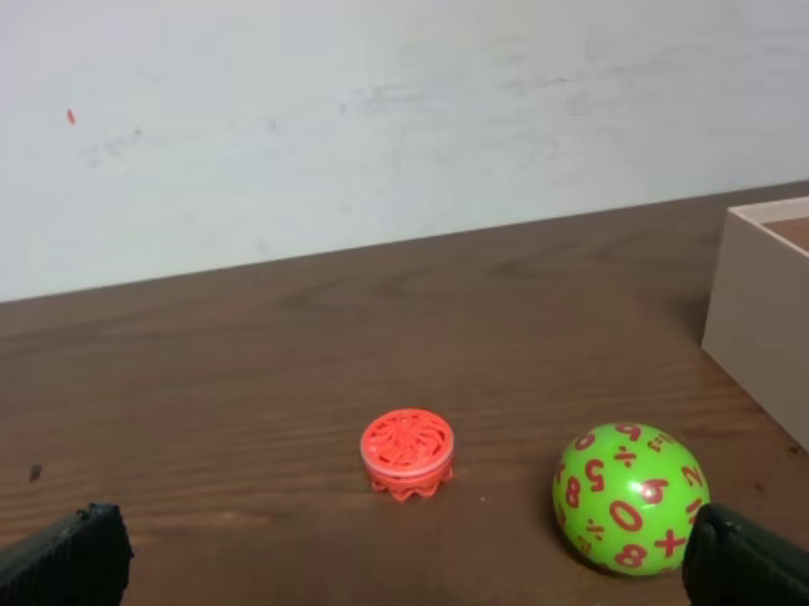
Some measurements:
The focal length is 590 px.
Measured from the fingertips, the ball is 0.172 m away.
Ignoring sideways offset, the orange disc is ahead of the fingertips along the gripper's pointing direction by 0.190 m.
Measured left/right from the fingertips, the orange disc sits 0.005 m right.
